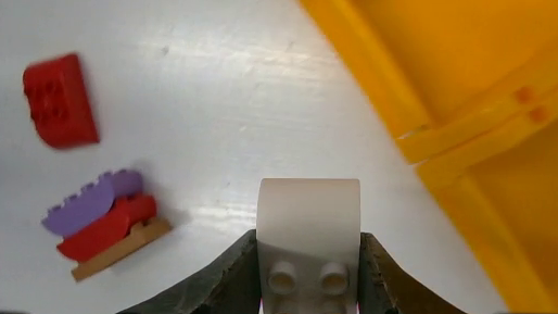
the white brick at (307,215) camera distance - 133 mm.
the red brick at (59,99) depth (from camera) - 276 mm.
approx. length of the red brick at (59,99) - 59 mm.
